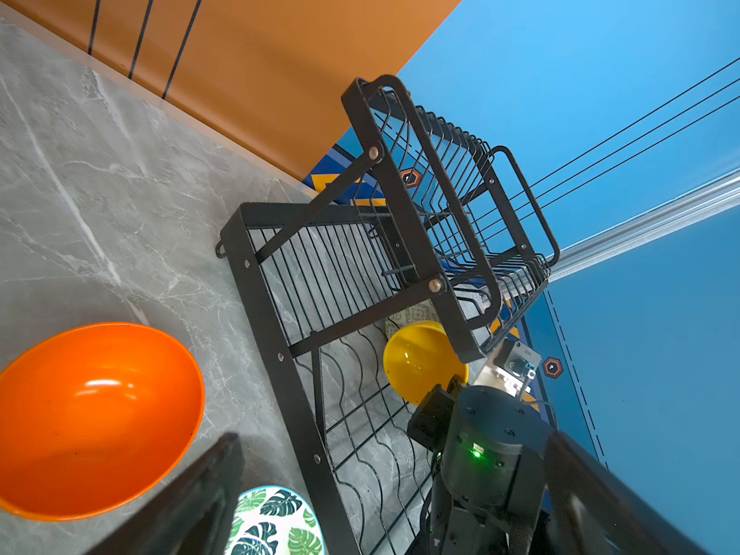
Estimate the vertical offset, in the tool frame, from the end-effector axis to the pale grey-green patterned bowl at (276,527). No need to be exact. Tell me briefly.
Roughly 23 cm down.
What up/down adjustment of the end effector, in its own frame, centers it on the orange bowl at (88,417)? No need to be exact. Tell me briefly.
Shift 10 cm down.
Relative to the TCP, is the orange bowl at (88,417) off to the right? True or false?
False.
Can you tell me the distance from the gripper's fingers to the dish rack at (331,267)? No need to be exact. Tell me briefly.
It's 40 cm.
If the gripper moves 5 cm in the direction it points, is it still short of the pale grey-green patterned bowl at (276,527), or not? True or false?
True.
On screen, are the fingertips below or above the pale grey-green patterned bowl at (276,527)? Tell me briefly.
The fingertips appear above the pale grey-green patterned bowl at (276,527) in the photo.
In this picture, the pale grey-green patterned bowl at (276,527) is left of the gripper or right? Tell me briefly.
Left!
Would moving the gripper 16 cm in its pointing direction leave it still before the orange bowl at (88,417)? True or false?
False.
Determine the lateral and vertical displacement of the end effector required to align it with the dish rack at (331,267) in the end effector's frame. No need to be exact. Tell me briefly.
You'd move 10 cm left and 12 cm down.
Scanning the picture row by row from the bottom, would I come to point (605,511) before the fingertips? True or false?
True.
